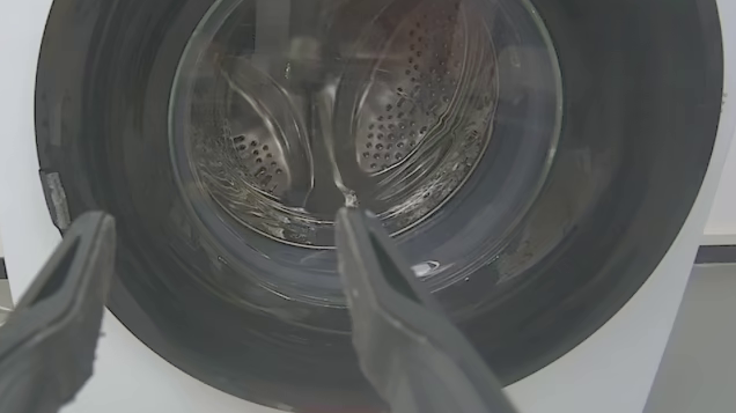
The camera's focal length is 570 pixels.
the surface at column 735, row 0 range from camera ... 0.469 m
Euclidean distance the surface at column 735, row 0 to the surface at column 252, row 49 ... 0.357 m
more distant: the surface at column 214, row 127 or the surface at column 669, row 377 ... the surface at column 669, row 377
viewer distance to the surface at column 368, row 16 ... 0.449 m
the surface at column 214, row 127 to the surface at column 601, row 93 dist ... 0.292 m
